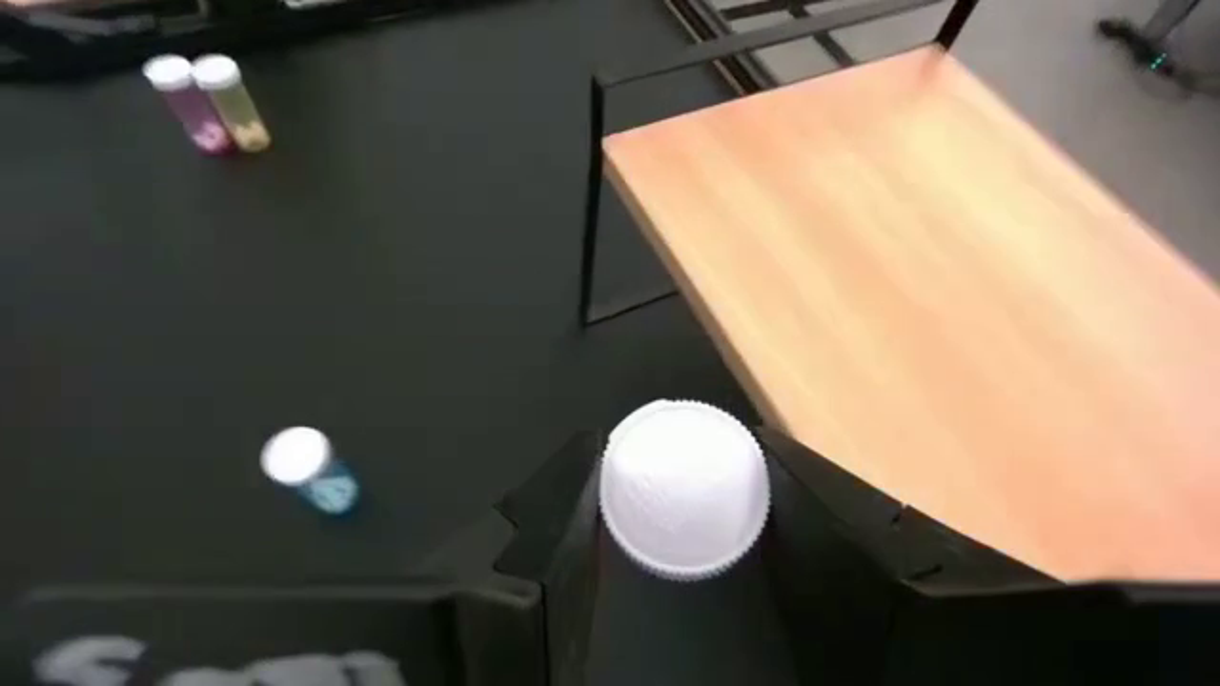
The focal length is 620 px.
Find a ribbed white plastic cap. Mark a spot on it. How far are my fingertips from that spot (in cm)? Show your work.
Where the fingertips would meet: pixel (673, 451), depth ≈ 10.9 cm
Ribbed white plastic cap: pixel (166, 69), depth ≈ 40.0 cm
Forward = object depth - fingertip depth = 40.0 - 10.9 = 29.1 cm
Right of the fingertips ≈ -30.3 cm
Down from the fingertips ≈ -20.0 cm
Distance = √(forward² + right² + down²) = √(29.1² + (-30.3)² + (-20.0)²) = 46.5 cm
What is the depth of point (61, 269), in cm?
38.8
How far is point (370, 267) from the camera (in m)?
0.41
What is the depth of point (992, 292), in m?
0.24
